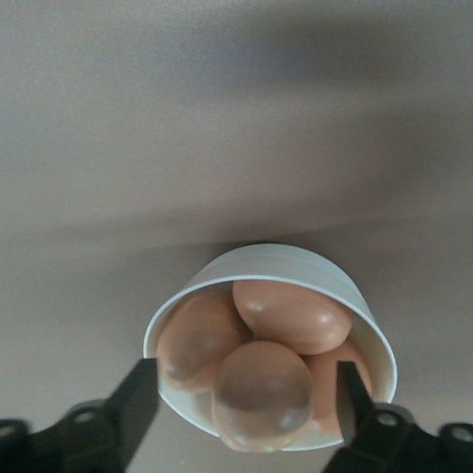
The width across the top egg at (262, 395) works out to 4.1cm.
